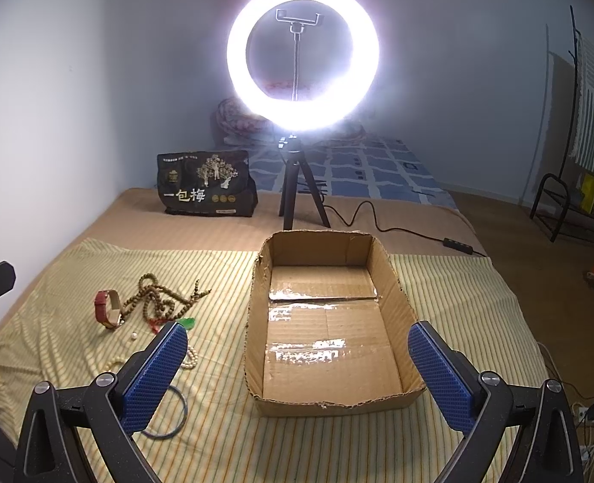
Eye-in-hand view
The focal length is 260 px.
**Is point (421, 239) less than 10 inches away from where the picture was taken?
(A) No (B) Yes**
A

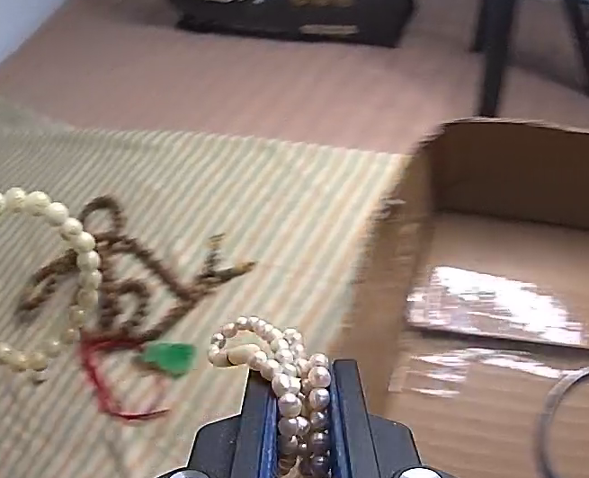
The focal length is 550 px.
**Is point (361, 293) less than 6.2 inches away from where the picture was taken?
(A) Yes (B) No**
B

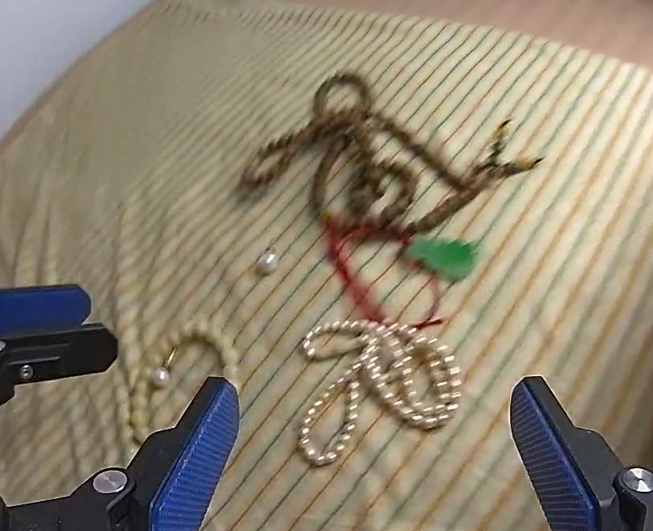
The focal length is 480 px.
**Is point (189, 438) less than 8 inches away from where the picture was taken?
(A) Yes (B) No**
A

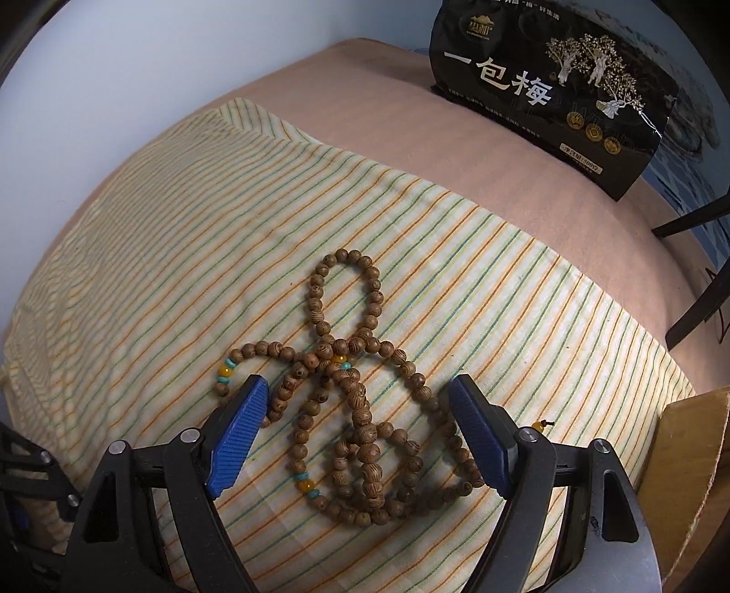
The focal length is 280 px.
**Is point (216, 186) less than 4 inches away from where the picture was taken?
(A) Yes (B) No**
B

